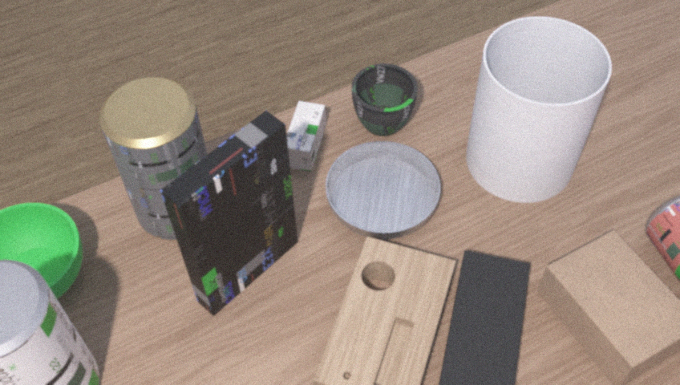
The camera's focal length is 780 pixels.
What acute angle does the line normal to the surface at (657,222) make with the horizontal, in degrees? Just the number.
22
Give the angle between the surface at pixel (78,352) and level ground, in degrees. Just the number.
90
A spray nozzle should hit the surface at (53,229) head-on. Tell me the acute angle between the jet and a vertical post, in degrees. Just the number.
60
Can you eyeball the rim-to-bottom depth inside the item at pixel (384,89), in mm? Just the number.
41
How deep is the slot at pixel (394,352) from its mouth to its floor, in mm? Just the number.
10
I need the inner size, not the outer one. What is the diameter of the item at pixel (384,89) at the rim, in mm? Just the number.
49
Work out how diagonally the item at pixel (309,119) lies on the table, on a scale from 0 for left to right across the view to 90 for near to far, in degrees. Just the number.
77
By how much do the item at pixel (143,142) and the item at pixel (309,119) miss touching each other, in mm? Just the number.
61
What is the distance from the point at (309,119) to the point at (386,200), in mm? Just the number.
96
